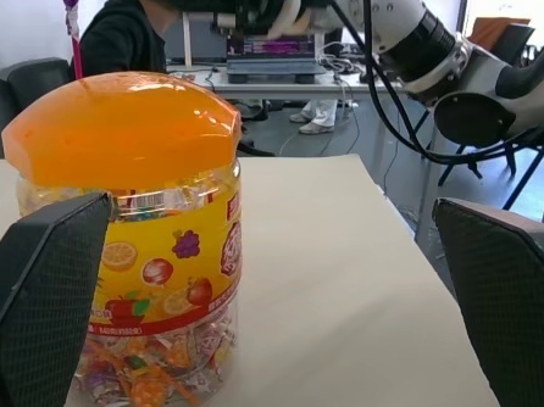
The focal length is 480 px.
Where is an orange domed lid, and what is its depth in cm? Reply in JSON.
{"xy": [122, 129], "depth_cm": 25.4}
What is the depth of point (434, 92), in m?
0.419
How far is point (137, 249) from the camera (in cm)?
26.6
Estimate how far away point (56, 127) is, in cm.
26.1
